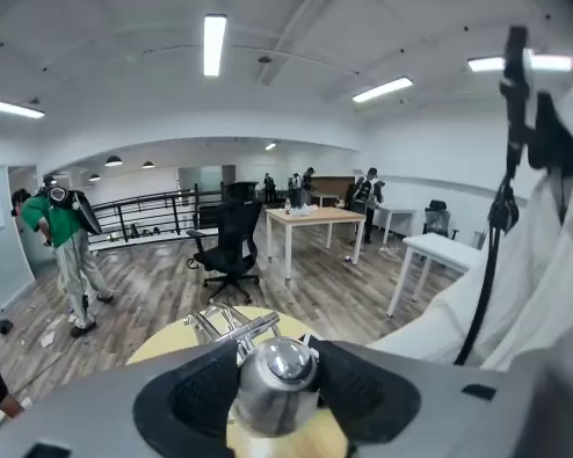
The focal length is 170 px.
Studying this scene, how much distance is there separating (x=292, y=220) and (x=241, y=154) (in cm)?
444.9

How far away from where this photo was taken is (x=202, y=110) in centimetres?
299.8

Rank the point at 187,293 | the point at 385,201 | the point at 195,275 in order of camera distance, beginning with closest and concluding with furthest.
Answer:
the point at 187,293 → the point at 195,275 → the point at 385,201

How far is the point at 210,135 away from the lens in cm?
319.2

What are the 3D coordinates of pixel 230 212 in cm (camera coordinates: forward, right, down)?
(131.6, -43.1, -13.1)

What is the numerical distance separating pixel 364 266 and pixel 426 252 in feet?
4.55

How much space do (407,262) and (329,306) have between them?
83.1 centimetres

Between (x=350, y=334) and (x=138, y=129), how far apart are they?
184.47 inches

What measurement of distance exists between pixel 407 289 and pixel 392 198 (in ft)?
9.33

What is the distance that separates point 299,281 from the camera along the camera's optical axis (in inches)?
81.11

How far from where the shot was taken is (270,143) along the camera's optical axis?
5.54m

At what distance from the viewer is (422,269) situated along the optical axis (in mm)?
2372

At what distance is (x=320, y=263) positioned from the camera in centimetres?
253.6

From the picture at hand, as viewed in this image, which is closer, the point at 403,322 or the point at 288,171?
the point at 403,322

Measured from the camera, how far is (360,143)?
446.3 centimetres

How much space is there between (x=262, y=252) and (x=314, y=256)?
0.87 metres

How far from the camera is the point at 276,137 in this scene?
3.68 meters

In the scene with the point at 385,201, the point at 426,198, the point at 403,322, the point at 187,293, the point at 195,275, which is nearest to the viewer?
the point at 403,322

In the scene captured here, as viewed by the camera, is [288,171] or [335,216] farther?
[288,171]

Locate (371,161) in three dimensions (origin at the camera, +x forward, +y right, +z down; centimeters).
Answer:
(439.0, 225.5, -182.6)

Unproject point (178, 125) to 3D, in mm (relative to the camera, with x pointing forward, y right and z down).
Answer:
(2911, -2076, -2104)

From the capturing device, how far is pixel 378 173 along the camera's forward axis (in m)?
4.26

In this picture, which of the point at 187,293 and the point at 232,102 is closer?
the point at 187,293
